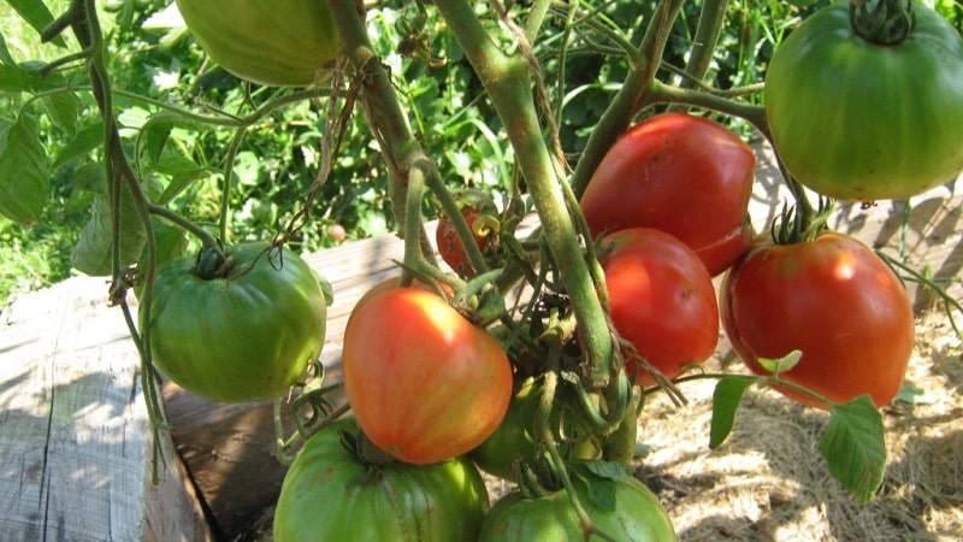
Not the pixel distance, the real one: how far is the green tomato seen at [236, 323] from the tomato calyx seen at [801, 223]? No need to be exact. Use a full sentence. The vector from the green tomato seen at [236, 323] to the tomato calyx seen at [801, 223] has a length of 26 cm.
What's the depth to the green tomato seen at [236, 323]? No need to be exact. Use a full sentence. Relative to the camera, the green tomato seen at [236, 323] sits at a depth of 56 cm.
What's the z-distance of the red tomato seen at [821, 317] from the camera? No need to be exact. Use a full sentence. From where the picture was taken, the red tomato seen at [821, 317] is about 58 cm away.
